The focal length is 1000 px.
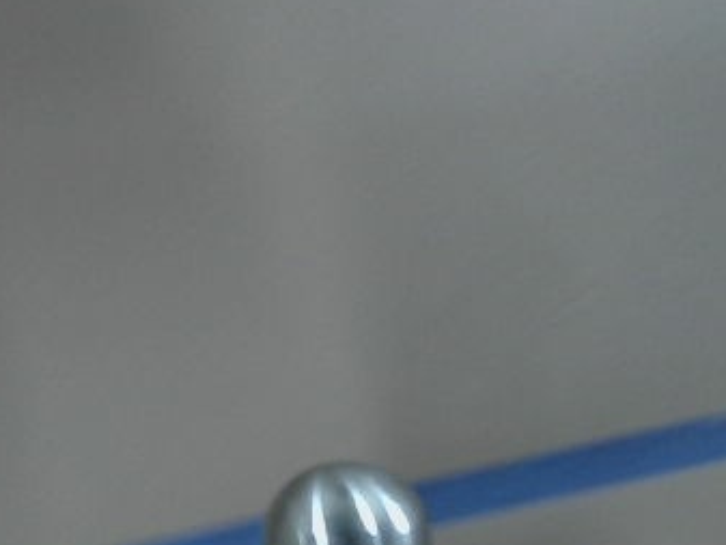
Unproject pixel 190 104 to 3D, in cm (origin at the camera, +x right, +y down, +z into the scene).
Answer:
(-4.5, -4.4, 26.1)

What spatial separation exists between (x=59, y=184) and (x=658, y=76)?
15.9cm

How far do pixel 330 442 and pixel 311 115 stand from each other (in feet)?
0.28

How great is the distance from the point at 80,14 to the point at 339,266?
9.4 centimetres

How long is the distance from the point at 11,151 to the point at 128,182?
0.03 metres

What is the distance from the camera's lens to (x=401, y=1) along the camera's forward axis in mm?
273

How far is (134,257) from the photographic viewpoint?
251 mm

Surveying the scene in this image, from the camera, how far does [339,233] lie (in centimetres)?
26.0

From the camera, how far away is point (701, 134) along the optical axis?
0.900 ft

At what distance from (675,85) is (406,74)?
71 millimetres

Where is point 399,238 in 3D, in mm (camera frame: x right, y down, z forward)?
(9, -9, 262)

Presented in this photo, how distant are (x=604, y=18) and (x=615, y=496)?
126mm

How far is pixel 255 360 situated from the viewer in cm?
25.1

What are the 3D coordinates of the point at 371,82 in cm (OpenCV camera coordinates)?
(0.2, -5.0, 26.9)

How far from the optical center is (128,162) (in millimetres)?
256

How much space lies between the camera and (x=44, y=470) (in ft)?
0.78

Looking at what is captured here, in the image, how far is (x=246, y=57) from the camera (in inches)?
10.45

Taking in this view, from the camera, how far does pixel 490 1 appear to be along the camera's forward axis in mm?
276
